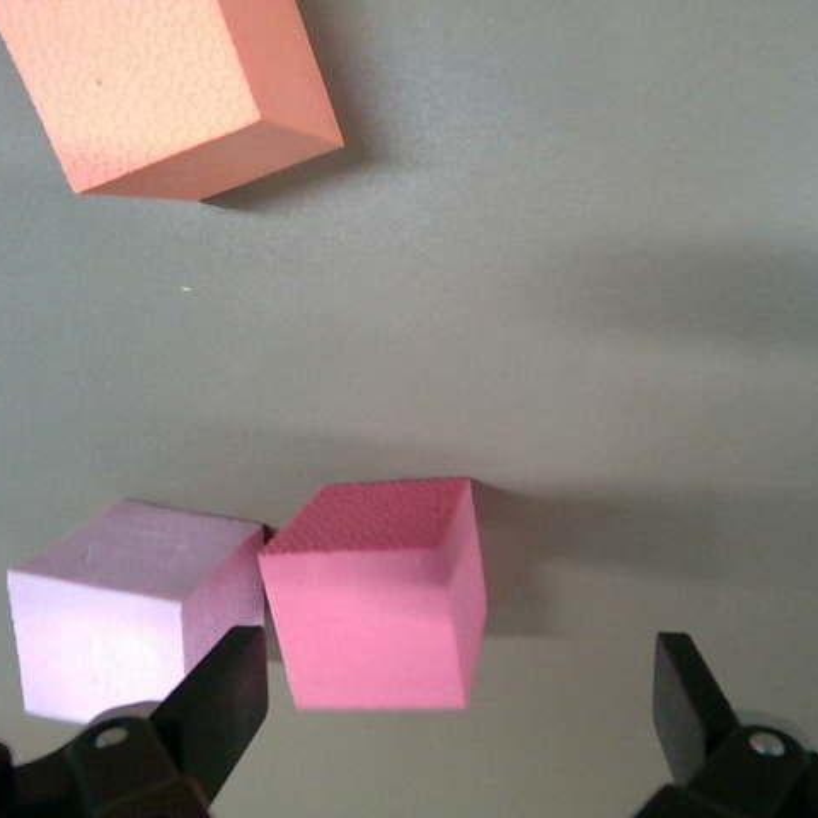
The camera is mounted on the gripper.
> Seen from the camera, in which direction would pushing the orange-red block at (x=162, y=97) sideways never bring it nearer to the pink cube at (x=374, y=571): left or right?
left
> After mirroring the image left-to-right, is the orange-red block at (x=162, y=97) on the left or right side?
right
